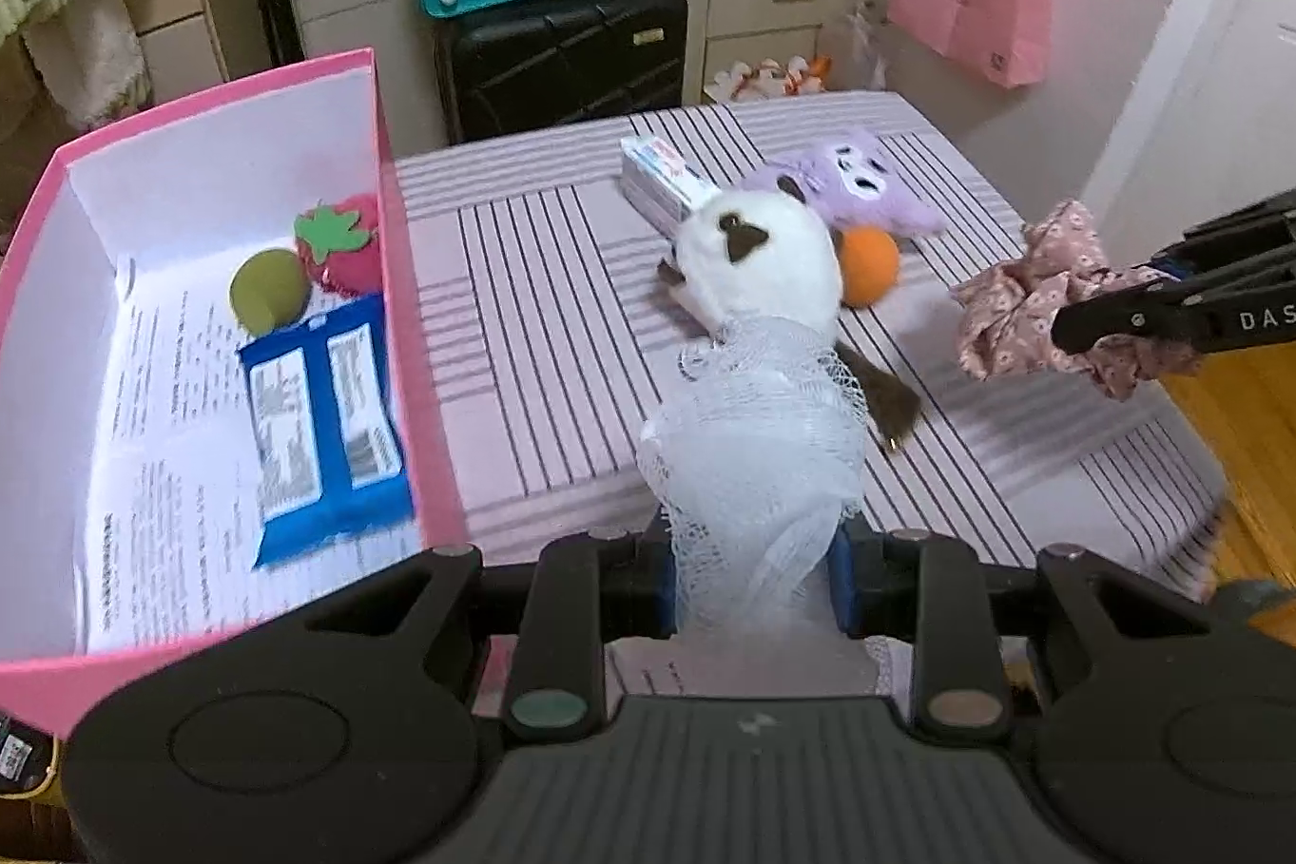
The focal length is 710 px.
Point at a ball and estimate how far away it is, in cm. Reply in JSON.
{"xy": [868, 255], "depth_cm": 36.4}
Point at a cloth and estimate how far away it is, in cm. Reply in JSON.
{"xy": [1011, 302], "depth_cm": 27.4}
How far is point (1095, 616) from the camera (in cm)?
7.6
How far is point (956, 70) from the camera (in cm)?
114.0
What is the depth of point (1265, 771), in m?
0.040
